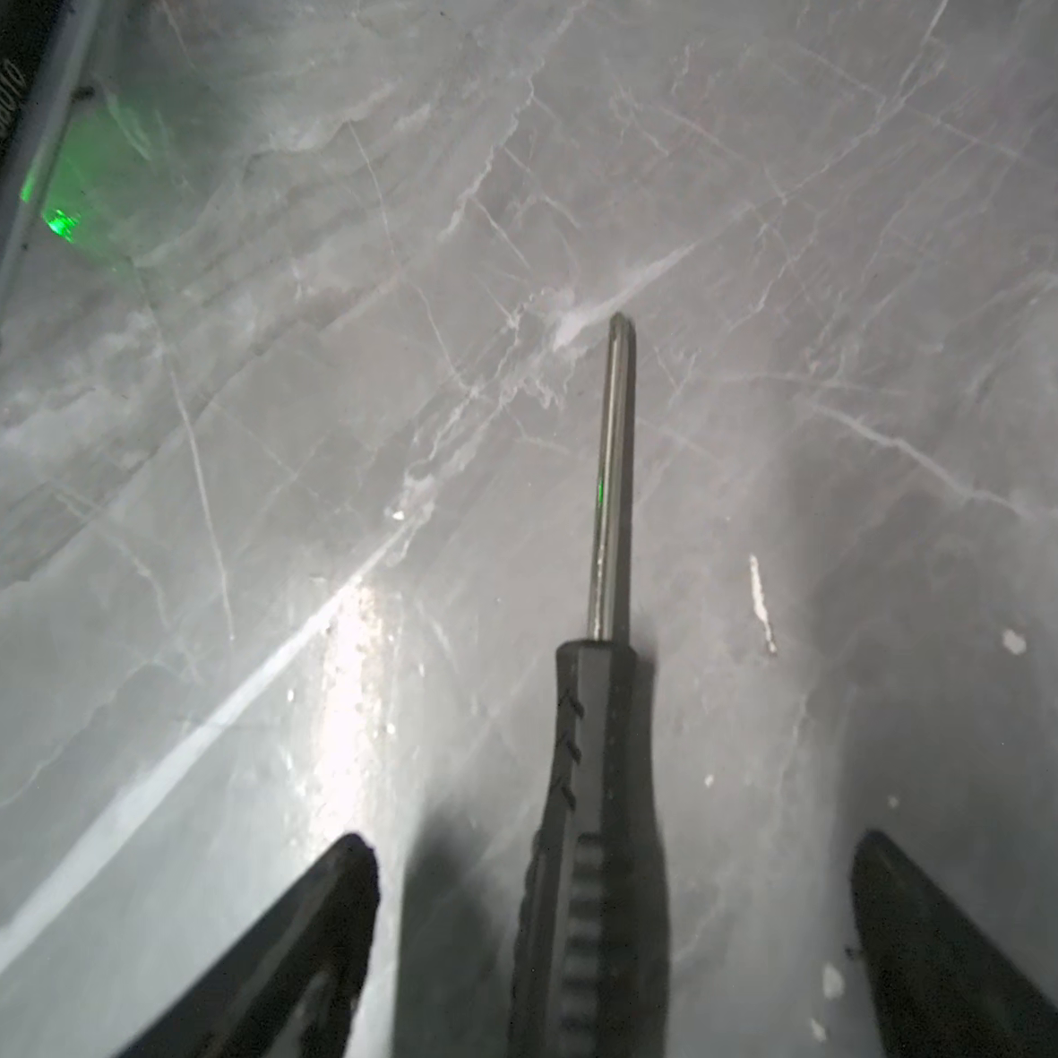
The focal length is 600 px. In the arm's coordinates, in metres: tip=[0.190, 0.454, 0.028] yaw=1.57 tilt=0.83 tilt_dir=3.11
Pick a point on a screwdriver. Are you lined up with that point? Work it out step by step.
Screwdriver: pixel (576, 916)
Where the gripper would land if lowered straight down: (587, 863)
Offset right in the image ≈ -0.002 m
Offset up in the image ≈ -0.006 m
Image right, in the arm's axes = (cos(yaw), sin(yaw)) = (cos(1.57), sin(1.57)) = (0.001, 1.000)
Image up, in the arm's axes = (-sin(yaw), cos(yaw)) = (-1.000, 0.001)
Move = offset right * image right + offset up * image up = -0.002 * (0.001, 1.000) + (-0.006) * (-1.000, 0.001) = (0.006, -0.002) m
New position = tip + move = (0.190, 0.454) + (0.006, -0.002) = (0.196, 0.452) m
Distance to move = sqrt(0.006^2 + (-0.002)^2) = 0.006 m
Lined up (within 0.02 m)? 0.006 < 0.02, so yes
